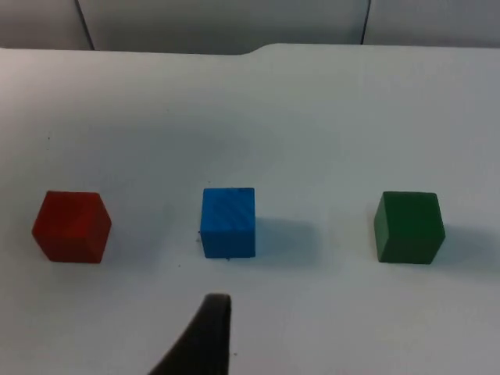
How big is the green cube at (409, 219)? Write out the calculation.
Real size: about 6.8 cm
Edges: (408, 263), (410, 191)
Apparent size = sqrt((410 - 408)^2 + (263 - 191)^2) = 72 px
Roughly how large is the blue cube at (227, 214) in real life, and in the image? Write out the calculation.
Real size: about 6.9 cm
Edges: (227, 188), (227, 258)
Apparent size = 258 - 188 = 70 px
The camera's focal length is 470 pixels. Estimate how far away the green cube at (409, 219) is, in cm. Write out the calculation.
Distance = focal length * real size / apparent size = 470 * 6.8 / 72 = 44.4 cm
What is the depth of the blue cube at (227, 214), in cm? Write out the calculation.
Distance = focal length * real size / apparent size = 470 * 6.9 / 70 = 46.3 cm
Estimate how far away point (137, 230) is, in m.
0.49
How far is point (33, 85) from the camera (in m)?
0.63
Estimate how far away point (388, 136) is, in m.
0.56
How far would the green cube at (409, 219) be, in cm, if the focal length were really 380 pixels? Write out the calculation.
Distance = focal length * real size / apparent size = 380 * 6.8 / 72 = 35.9 cm
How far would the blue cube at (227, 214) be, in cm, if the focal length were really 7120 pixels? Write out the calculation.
Distance = focal length * real size / apparent size = 7120 * 6.9 / 70 = 701.8 cm
